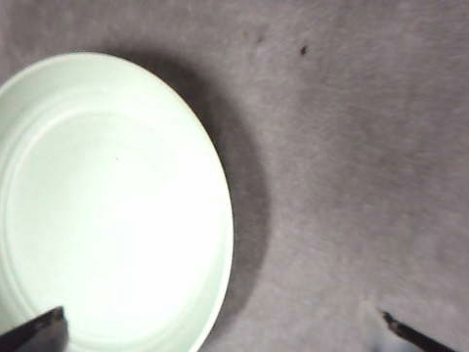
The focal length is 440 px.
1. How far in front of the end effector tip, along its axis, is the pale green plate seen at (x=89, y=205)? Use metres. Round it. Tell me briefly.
The pale green plate: 0.14 m.
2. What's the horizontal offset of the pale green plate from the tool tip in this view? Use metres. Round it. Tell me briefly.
Maybe 0.08 m left.
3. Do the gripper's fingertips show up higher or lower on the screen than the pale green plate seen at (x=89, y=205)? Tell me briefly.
The gripper's fingertips are lower in the photo.
